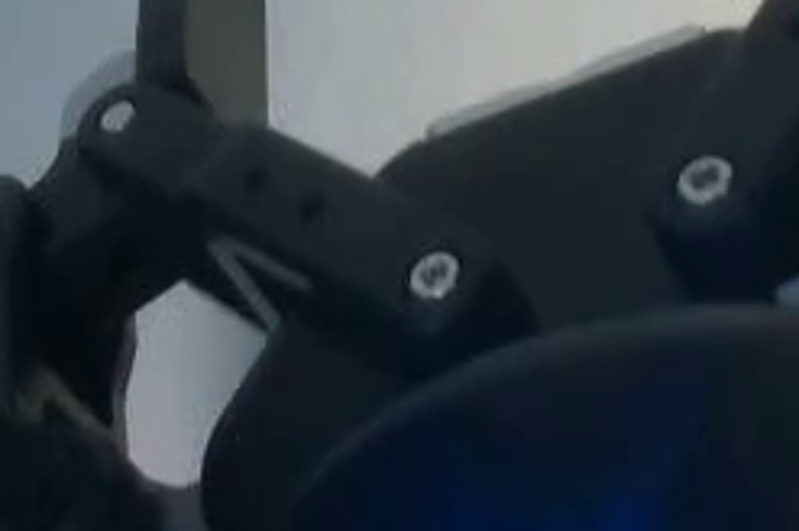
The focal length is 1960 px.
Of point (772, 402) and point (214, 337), point (772, 402) is higher.
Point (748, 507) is 23.8 cm above the tabletop.
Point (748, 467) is 23.5 cm above the tabletop.
